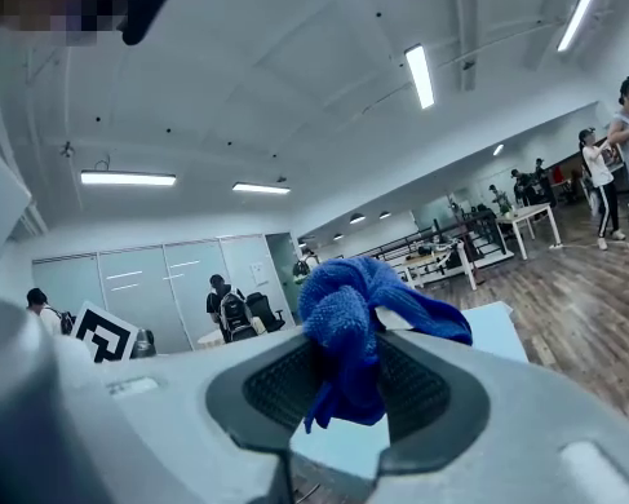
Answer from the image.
Out of point <204, 253> and point <293, 224>, which one is the farther away? -> Point <293, 224>.
How far from the camera would you say point <279, 259> is? Answer in meters. -> ~5.22 m.
Pick the farther one: point <257, 226> or point <176, 257>. -> Point <257, 226>.
Where along the depth axis is point <500, 119>, counting from the camera? Answer in meters. -> ~2.13 m.
I'm checking: point <420, 257> further than 7 m from the camera? (Y/N) -> N.
Measure point <204, 253> to point <293, 224>, straight line. Answer in meters. -> ~2.50 m.
Compute the norm of the vector from point <420, 257> to point <500, 119>. Answer in meters. -> ~3.22 m.
